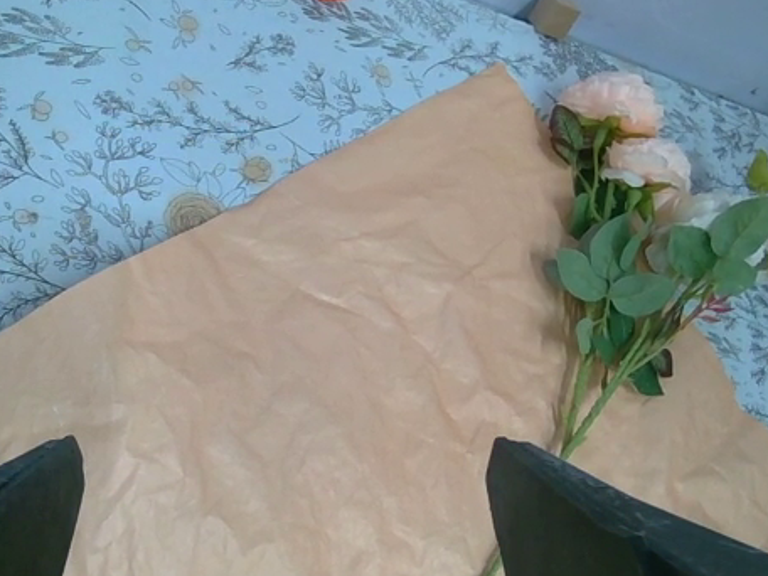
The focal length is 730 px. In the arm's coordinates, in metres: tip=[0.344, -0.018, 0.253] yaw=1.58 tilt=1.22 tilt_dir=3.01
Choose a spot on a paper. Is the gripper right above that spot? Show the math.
Paper: pixel (288, 371)
Where the gripper would land: (120, 543)
Offset right in the picture ~ 0.088 m
Offset up in the picture ~ 0.099 m
Picture right, in the arm's axes = (cos(yaw), sin(yaw)) = (cos(1.58), sin(1.58)) = (-0.009, 1.000)
Picture up, in the arm's axes = (-sin(yaw), cos(yaw)) = (-1.000, -0.009)
Move = offset right * picture right + offset up * picture up = 0.088 * (-0.009, 1.000) + 0.099 * (-1.000, -0.009) = (-0.100, 0.087) m
New position = tip + move = (0.344, -0.018) + (-0.100, 0.087) = (0.244, 0.069) m
Length of the move = sqrt((-0.100)**2 + 0.087**2) = 0.133 m
Lined up (within 0.02 m)? 0.133 >= 0.02, so no
